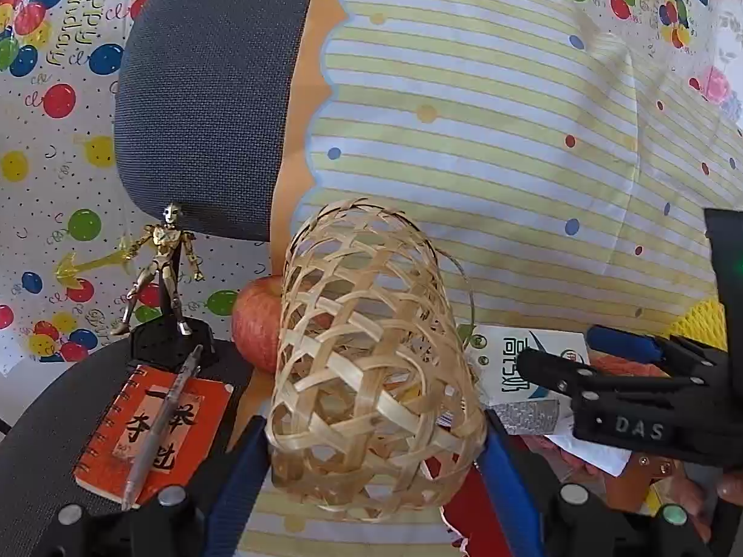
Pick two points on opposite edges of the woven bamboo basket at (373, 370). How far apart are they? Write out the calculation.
Physical size ~ 6.0 cm
Edges: (278, 350), (470, 370)
Apparent size = sqrt((470 - 278)**2 + (370 - 350)**2) = 193 px
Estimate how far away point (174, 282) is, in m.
0.25
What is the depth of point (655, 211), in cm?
27.0
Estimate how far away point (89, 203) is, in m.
0.34
